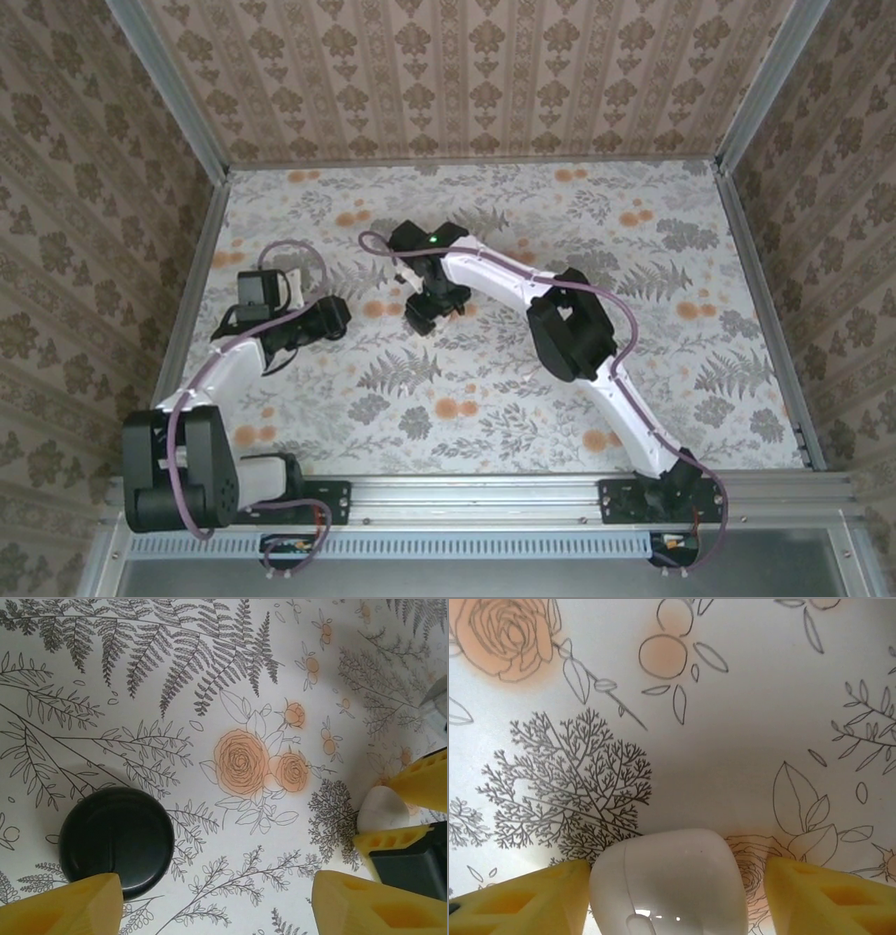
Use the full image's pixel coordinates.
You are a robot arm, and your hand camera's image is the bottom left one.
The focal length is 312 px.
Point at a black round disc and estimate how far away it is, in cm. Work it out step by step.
Pixel: (117, 840)
Edge pixels: (63, 822), (171, 857)
Span in pixels = √((171 - 63)² + (857 - 822)²) = 114 px
Actual span ≈ 4.8 cm
Depth = focal length × actual span / span in pixels = 312 × 4.8 / 114 = 13.1 cm
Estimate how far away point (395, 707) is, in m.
0.278
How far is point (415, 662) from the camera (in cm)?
30.3
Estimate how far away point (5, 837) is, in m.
0.125
